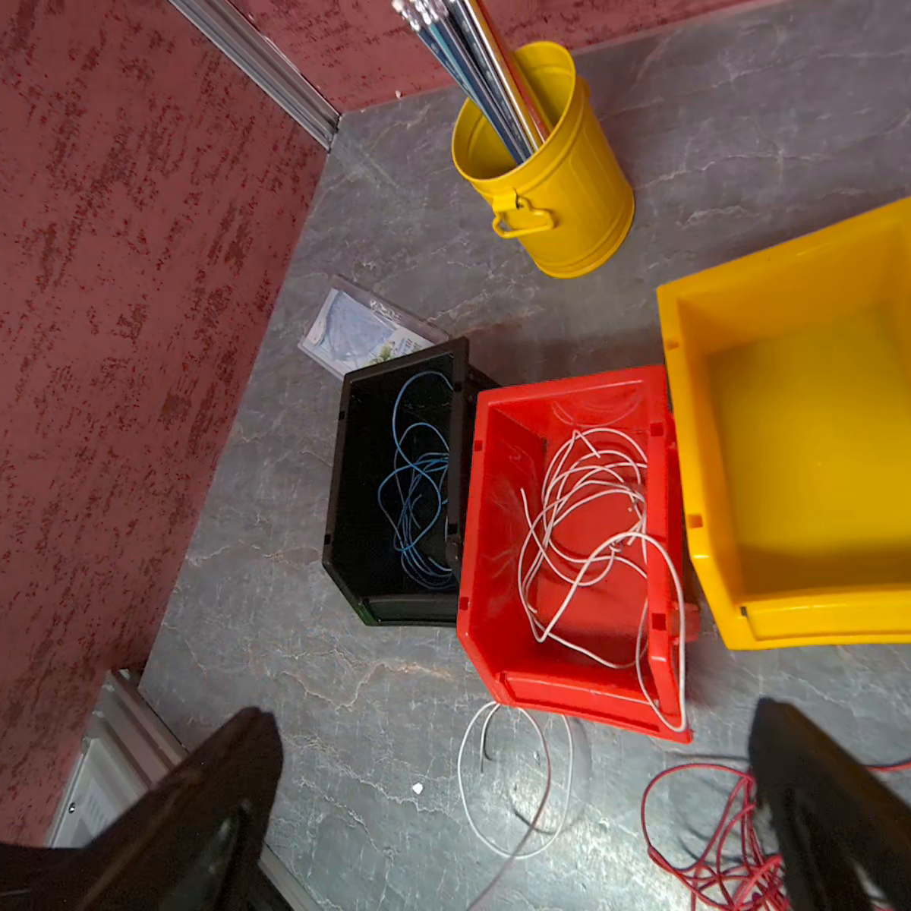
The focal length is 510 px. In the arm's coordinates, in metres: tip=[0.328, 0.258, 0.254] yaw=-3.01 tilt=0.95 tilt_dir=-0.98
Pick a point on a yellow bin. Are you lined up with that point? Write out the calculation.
Yellow bin: pixel (851, 622)
Spot straight below the gripper: (736, 678)
Error right in the picture ≈ 0.059 m
Error up in the picture ≈ 0.025 m
Picture right, in the arm's axes = (cos(yaw), sin(yaw)) = (cos(-3.01), sin(-3.01)) = (-0.991, -0.131)
Picture up, in the arm's axes = (-sin(yaw), cos(yaw)) = (0.131, -0.991)
Move = error right × picture right + error up × picture up = 0.059 × (-0.991, -0.131) + 0.025 × (0.131, -0.991) = (-0.055, -0.033) m
Goal = tip + move = (0.328, 0.258) + (-0.055, -0.033) = (0.273, 0.225) m
Distance to move = √((-0.055)² + (-0.033)²) = 0.064 m
Lined up (within 0.02 m)? 0.064 ≥ 0.02, so no
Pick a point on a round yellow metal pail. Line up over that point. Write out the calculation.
Round yellow metal pail: pixel (560, 205)
Spot straight below the gripper: (736, 678)
Error right in the picture ≈ -0.057 m
Error up in the picture ≈ 0.275 m
Picture right, in the arm's axes = (cos(yaw), sin(yaw)) = (cos(-3.01), sin(-3.01)) = (-0.991, -0.131)
Picture up, in the arm's axes = (-sin(yaw), cos(yaw)) = (0.131, -0.991)
Move = error right × picture right + error up × picture up = -0.057 × (-0.991, -0.131) + 0.275 × (0.131, -0.991) = (0.093, -0.265) m
Goal = tip + move = (0.328, 0.258) + (0.093, -0.265) = (0.421, -0.007) m
Distance to move = √(0.093² + (-0.265)²) = 0.281 m
Lined up to begin with (within 0.02 m)? 0.281 ≥ 0.02, so no
